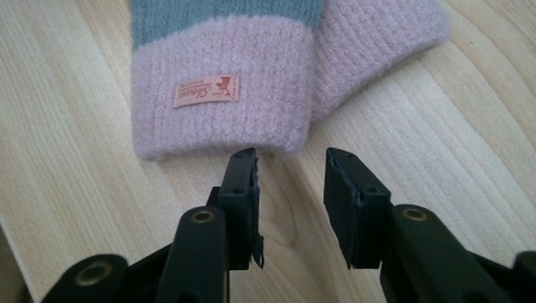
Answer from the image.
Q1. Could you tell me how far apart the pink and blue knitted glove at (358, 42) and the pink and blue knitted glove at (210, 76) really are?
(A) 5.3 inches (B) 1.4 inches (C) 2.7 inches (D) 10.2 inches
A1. C

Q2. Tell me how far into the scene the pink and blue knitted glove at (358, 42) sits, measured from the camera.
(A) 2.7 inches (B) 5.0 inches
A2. B

